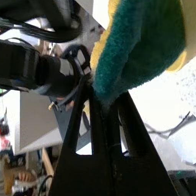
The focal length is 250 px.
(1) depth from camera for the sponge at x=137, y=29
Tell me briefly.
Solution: Roughly 10 cm.
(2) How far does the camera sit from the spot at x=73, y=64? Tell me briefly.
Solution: Around 52 cm.
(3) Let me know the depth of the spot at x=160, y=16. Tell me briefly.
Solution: About 11 cm from the camera.
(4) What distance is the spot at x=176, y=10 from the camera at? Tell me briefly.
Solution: Estimated at 11 cm.
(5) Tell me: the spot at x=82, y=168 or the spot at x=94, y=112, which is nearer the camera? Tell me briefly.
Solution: the spot at x=82, y=168
